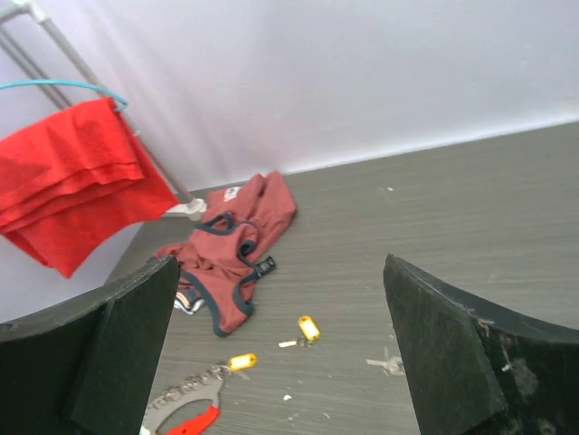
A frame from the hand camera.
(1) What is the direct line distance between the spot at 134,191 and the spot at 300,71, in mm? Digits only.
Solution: 405
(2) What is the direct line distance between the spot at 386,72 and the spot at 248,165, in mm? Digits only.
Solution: 411
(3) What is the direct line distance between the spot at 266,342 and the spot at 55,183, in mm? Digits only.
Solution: 458
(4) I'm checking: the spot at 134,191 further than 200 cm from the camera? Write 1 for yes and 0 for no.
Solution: 0
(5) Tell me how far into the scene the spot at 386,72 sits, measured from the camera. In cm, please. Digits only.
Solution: 66.1
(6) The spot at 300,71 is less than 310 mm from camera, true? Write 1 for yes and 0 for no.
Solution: 0
